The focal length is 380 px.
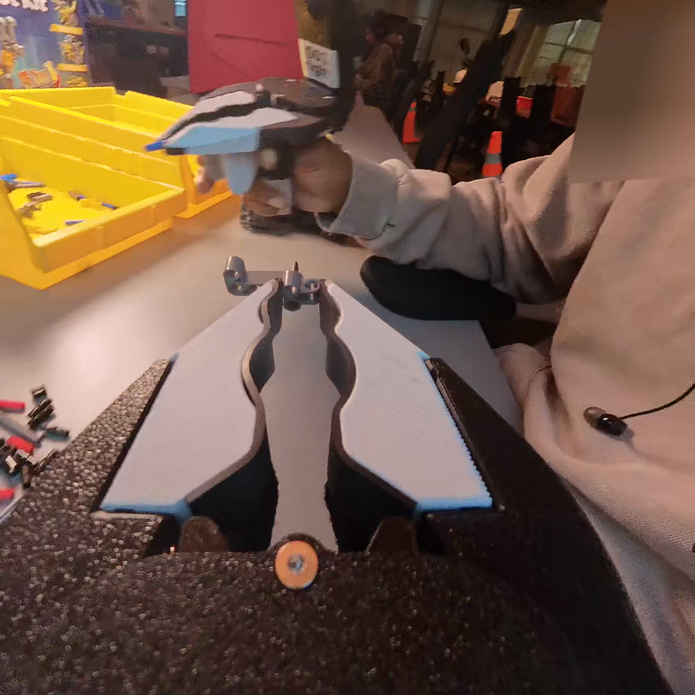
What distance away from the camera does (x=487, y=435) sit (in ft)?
0.27

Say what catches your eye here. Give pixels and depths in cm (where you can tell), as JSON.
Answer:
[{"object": "yellow bin", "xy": [53, 187], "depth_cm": 46.1}, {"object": "small grey connector assembly", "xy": [286, 282]}]

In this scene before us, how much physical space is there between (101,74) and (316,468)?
0.91 m

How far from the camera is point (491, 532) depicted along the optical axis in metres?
0.07

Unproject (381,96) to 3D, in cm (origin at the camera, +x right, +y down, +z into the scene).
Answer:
(28.3, -224.8, 327.9)

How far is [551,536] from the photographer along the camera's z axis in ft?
0.21

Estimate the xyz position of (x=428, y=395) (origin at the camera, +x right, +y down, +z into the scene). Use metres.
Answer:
(0.018, 0.010, 0.089)

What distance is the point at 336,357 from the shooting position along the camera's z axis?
0.11m

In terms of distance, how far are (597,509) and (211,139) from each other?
13.23 inches

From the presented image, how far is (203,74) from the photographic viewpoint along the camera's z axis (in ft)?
2.89

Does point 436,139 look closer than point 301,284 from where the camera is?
No

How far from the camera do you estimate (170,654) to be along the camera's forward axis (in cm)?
4.4

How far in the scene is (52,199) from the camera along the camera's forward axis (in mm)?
437

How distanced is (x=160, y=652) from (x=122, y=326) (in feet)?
1.02

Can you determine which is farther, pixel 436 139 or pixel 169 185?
pixel 436 139

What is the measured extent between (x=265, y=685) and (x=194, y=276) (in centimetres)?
38.9

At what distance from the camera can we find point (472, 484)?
7.1cm

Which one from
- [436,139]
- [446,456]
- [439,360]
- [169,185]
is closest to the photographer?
[446,456]
